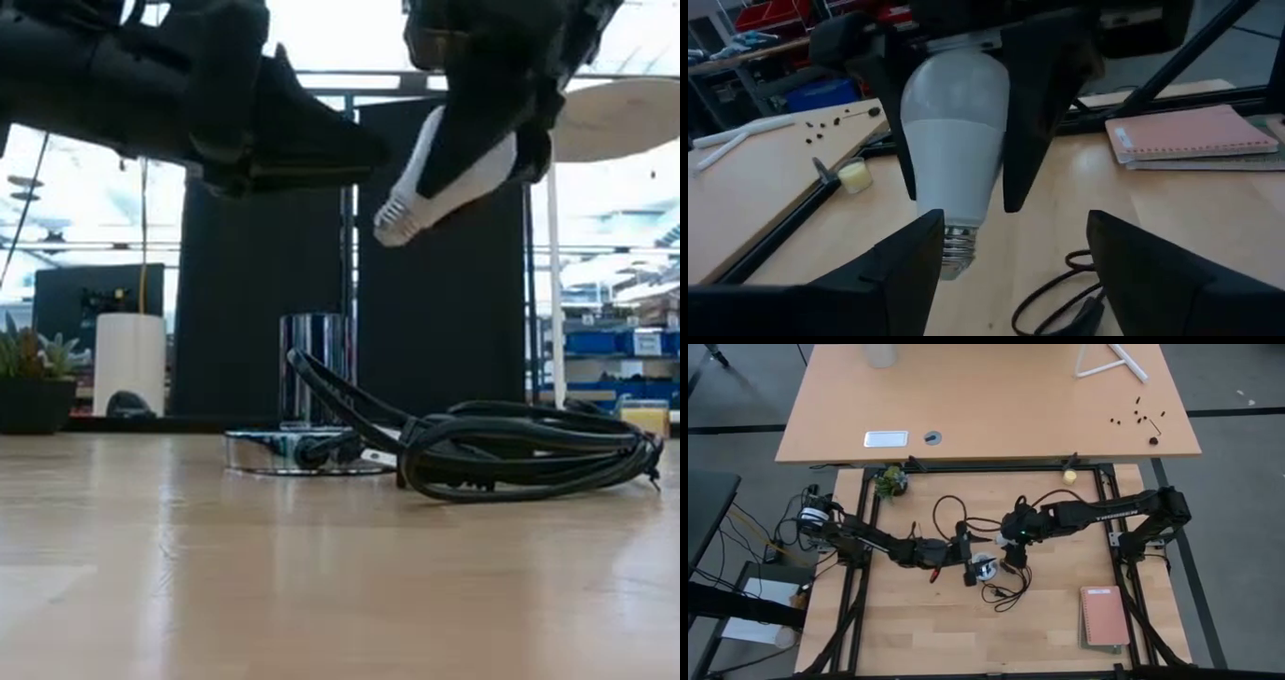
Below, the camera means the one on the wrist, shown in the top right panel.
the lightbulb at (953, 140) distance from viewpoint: 13.1 cm.
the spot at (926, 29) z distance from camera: 15.8 cm.
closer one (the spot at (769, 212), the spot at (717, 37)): The spot at (769, 212).
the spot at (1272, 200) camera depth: 31.6 cm.
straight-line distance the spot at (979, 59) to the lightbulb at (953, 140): 3.9 cm.
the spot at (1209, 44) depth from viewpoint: 42.1 cm.
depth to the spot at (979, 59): 13.7 cm.
